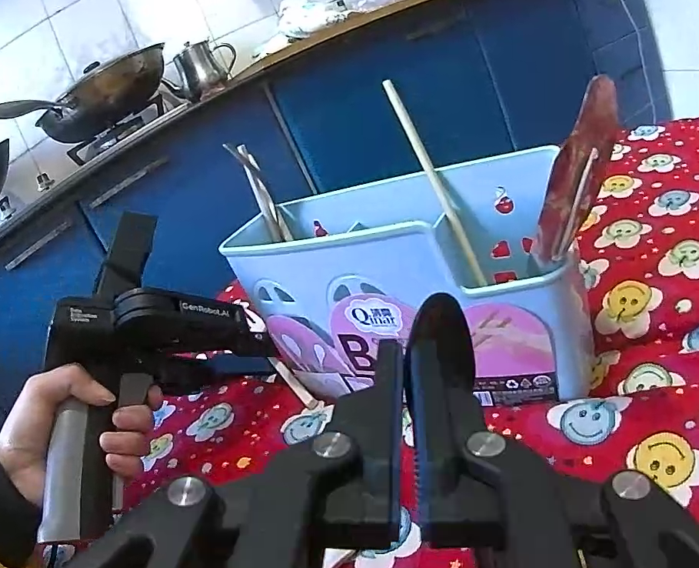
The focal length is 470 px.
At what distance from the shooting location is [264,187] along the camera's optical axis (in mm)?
304

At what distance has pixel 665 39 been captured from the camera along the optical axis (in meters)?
1.117

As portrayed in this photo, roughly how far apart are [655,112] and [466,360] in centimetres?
156.2

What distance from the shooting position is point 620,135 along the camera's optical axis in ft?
1.314

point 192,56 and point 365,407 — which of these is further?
point 192,56

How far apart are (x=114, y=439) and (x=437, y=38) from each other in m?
0.908

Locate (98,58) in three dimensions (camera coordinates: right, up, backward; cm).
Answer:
(-69.1, 56.9, -102.5)

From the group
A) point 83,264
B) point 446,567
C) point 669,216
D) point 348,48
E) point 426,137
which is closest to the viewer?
point 446,567

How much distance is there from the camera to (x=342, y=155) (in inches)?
33.59

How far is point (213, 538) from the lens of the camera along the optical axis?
2.69 inches

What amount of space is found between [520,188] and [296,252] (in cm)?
11.6

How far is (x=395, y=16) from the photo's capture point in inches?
31.63

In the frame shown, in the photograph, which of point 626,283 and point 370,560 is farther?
point 626,283

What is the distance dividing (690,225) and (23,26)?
1.445 m

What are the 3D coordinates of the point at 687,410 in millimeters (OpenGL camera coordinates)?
(142, -59, -160)

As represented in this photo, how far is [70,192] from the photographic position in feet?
2.217

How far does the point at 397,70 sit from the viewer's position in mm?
844

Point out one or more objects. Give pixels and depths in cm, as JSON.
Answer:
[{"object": "caddy run blue cabinets", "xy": [439, 91], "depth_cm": 89.5}]
